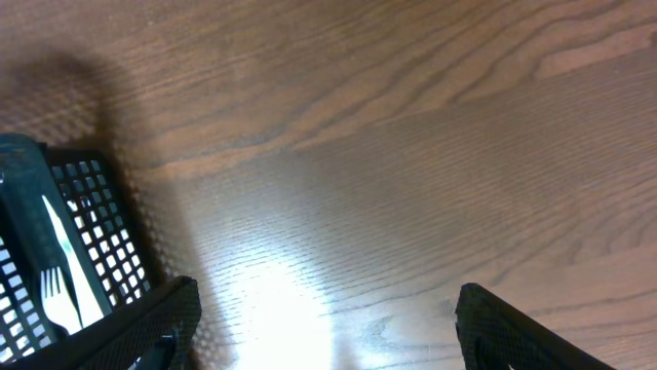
end effector lateral offset to the white fork @ (60, 309) (cm; positive means right)	-24
the white fork @ (60, 309) along-axis offset from the jaw tips (cm)	15
Vertical direction from the tool axis to the white fork @ (60, 309) in wrist view	down
